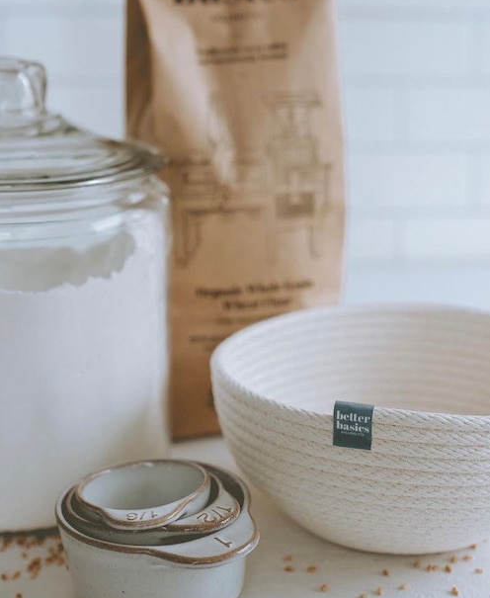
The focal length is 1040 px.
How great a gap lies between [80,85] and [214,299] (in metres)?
0.50

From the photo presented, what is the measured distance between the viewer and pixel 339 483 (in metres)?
0.68

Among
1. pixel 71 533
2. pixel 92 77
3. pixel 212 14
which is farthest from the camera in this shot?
pixel 92 77

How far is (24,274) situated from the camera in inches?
30.7

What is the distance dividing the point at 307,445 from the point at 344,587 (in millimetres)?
113

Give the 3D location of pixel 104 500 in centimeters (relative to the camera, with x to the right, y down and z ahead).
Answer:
(-10, 14, 71)

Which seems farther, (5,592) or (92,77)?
(92,77)

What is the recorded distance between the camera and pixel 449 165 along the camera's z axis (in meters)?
1.44

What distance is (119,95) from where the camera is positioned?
133cm

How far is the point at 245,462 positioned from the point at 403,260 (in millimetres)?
788

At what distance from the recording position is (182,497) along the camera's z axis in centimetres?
73

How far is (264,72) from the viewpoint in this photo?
92 centimetres

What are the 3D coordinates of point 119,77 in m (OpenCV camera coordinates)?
(-0.16, -0.28, 1.33)

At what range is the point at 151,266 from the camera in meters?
0.82

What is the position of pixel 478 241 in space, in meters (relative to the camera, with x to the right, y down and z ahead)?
(0.33, -0.08, 1.48)

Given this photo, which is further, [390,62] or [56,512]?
[390,62]

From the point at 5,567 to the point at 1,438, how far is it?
9 centimetres

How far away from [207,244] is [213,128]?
0.34ft

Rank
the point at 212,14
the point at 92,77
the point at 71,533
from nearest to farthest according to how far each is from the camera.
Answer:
the point at 71,533 < the point at 212,14 < the point at 92,77

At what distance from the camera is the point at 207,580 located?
0.66m

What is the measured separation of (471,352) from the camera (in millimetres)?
895

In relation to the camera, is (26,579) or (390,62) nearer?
(26,579)

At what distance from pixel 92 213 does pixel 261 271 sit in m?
0.21
